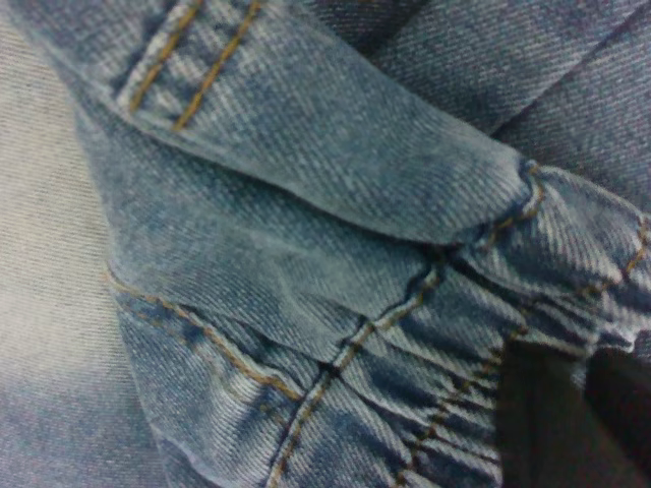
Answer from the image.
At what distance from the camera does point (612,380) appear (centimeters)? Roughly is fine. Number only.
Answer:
11
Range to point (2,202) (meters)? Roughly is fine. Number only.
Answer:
0.13
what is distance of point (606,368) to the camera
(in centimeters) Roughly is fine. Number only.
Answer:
11
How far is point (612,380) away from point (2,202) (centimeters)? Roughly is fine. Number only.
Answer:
13
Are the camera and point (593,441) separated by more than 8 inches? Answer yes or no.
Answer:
no
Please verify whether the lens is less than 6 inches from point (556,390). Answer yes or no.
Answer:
yes
